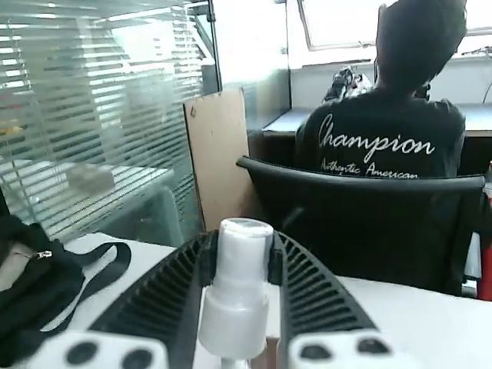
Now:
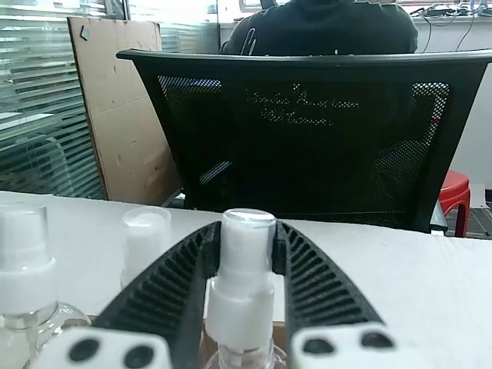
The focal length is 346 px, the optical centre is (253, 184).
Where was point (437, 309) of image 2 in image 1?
[436, 327]
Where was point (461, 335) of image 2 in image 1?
[447, 343]
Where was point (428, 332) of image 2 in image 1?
[427, 340]
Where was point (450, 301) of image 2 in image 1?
[446, 323]
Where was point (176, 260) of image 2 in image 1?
on the gripper
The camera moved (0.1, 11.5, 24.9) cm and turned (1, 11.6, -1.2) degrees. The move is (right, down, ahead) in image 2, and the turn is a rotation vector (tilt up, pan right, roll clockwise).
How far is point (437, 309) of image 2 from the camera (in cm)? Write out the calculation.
In image 1: (436, 327)
Lens distortion: small
With the camera's turn undone = (436, 327) rotated by (-1, -11.6, 1.2) degrees = (352, 325)
Disparity in x = 352 - 437 = -85 px
Pixels from centre = 352 - 253 = 99 px
Depth = (focal length * move right - pixels from centre * move ahead) / disparity = (346 * 0.1 - 99 * 24.9) / (-85) = (34.6 - 2465.1) / (-85) = -2430.5 / (-85) = 28.6 cm
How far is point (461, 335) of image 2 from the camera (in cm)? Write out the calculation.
In image 1: (447, 343)
Lens distortion: small
With the camera's turn undone = (447, 343) rotated by (-1, -11.6, 1.2) degrees = (361, 340)
Disparity in x = 361 - 461 = -100 px
Pixels from centre = 361 - 253 = 108 px
Depth = (focal length * move right - pixels from centre * move ahead) / disparity = (346 * 0.1 - 108 * 24.9) / (-100) = (34.6 - 2689.2) / (-100) = -2654.6 / (-100) = 26.5 cm
